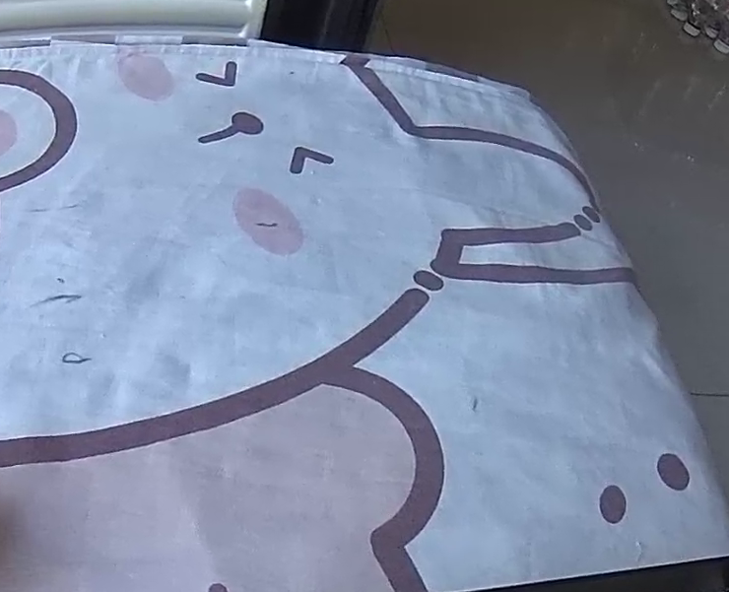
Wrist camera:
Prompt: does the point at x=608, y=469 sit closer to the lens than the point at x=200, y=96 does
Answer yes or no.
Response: yes

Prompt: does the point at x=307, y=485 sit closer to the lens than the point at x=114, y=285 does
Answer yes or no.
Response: yes

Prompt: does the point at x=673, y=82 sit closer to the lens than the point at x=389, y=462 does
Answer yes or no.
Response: no

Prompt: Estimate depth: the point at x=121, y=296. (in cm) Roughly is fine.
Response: The range from the camera to the point at x=121, y=296 is 31 cm.

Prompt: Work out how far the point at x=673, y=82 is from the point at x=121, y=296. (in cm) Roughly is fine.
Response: The distance separating the point at x=673, y=82 and the point at x=121, y=296 is roughly 98 cm.

